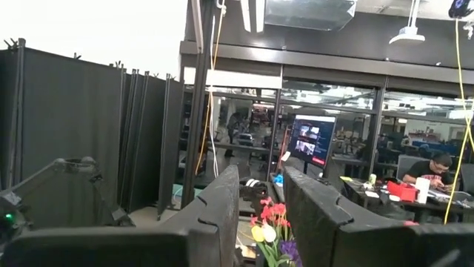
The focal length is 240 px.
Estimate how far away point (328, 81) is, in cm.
354.5
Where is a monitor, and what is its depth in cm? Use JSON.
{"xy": [313, 127], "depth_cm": 153.6}
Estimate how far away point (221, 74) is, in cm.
364.0
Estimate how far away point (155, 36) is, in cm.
288.7
